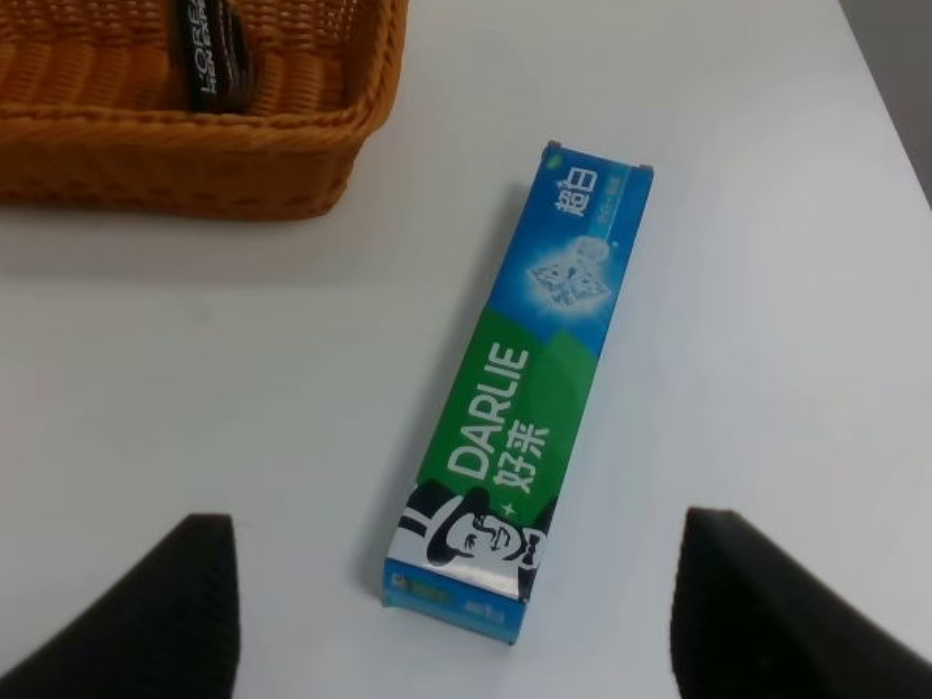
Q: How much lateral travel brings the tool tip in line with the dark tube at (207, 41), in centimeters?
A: Maybe 9.7 centimeters left.
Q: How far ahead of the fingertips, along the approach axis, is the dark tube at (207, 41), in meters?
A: Roughly 0.358 meters ahead of the tips.
